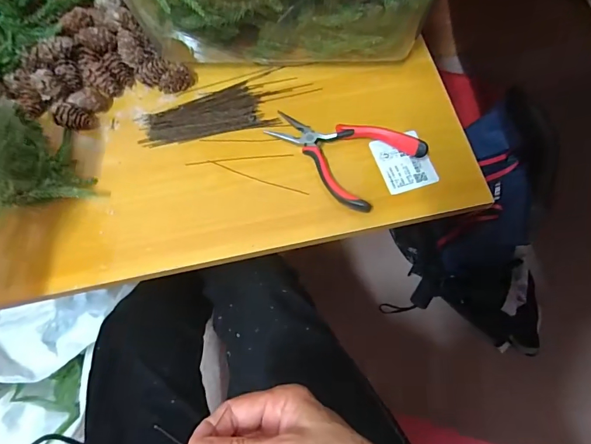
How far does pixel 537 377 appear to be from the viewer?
0.819 m

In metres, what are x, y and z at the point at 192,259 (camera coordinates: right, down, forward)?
(-0.092, 0.034, 0.363)

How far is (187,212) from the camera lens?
1.233 feet

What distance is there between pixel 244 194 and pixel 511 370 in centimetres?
70.1

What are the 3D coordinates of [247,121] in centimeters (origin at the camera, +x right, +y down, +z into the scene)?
(-4.8, -10.0, 40.2)

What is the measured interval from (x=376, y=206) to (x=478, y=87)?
35.89 inches

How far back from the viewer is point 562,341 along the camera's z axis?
2.701 feet

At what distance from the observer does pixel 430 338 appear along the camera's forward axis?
0.827m

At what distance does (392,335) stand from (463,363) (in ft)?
0.493

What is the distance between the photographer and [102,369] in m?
0.428

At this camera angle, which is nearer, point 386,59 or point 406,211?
point 406,211

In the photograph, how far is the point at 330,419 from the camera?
25.0 cm

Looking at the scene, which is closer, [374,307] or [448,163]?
[448,163]

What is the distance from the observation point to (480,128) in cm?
75.9

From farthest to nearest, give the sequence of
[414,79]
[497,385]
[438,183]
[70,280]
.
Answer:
1. [497,385]
2. [414,79]
3. [438,183]
4. [70,280]

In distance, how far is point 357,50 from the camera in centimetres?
40.8

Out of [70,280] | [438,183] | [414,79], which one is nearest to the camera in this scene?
[70,280]

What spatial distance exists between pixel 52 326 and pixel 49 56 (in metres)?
0.392

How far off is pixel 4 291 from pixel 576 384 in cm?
97.0

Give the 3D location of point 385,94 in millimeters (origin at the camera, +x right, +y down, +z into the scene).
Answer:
(91, -129, 415)

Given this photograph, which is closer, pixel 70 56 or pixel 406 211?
pixel 406 211

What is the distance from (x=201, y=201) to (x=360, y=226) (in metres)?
0.148

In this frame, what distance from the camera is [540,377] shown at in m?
0.819
